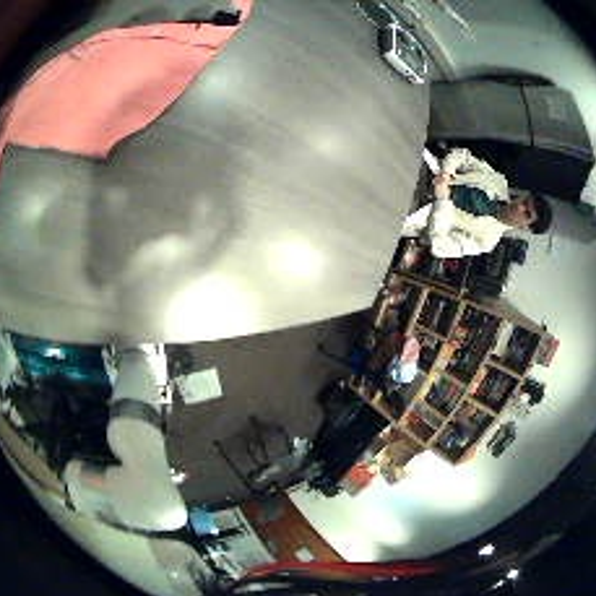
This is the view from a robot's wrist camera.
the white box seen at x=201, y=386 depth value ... 111.4 cm
